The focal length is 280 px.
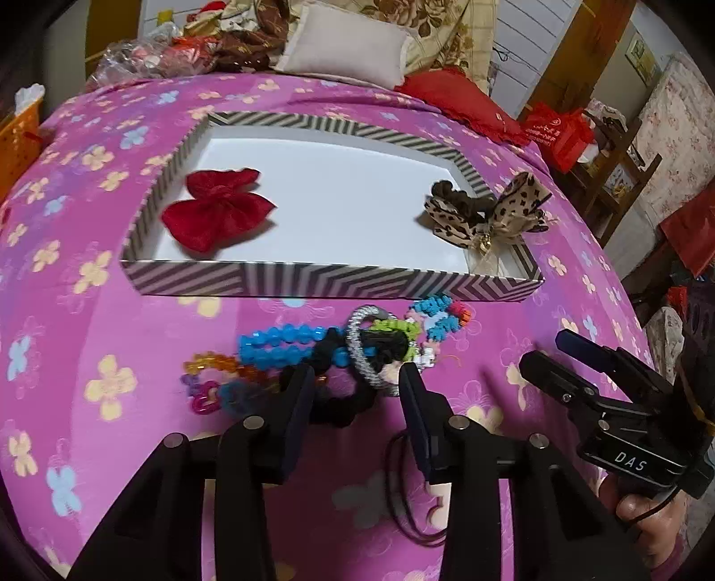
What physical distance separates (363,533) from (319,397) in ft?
0.277

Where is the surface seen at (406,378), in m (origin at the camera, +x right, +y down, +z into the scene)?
(0.019, 0.030, 0.102)

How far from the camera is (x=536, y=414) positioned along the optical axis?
176 mm

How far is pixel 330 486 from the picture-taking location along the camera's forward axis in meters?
0.121

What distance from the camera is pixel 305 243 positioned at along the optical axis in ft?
0.663

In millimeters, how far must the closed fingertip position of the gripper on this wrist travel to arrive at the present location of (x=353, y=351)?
12

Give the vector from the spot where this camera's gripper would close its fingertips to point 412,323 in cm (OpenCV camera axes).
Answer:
(3.4, -2.0, 3.8)

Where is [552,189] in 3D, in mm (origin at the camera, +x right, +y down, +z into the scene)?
(503, -285, 536)

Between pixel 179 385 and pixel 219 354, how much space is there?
0.103 ft

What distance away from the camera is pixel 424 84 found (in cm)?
60.9

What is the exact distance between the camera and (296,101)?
34.9 centimetres

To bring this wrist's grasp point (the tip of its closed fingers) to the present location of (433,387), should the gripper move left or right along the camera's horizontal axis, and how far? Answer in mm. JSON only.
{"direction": "right", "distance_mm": 49}

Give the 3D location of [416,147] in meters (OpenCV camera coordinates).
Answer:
(0.077, -0.199, 0.313)

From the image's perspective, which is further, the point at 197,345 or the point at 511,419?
the point at 511,419

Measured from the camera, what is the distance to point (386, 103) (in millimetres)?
457

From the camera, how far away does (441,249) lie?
242 mm

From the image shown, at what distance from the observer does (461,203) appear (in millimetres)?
240

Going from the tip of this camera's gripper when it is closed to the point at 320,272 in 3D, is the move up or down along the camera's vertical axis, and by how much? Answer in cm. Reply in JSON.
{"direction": "up", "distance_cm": 5.0}

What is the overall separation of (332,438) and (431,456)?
0.277ft

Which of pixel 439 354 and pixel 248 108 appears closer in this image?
pixel 439 354

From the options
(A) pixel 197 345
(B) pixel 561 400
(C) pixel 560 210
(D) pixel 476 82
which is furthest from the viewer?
(D) pixel 476 82

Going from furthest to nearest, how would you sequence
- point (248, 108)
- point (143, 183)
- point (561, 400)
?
point (248, 108) > point (143, 183) > point (561, 400)

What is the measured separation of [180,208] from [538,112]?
147.2 cm

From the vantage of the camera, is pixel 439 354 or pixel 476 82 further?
pixel 476 82

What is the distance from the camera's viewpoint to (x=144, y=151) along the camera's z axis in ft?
0.718

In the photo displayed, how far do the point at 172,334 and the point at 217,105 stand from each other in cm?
35.1
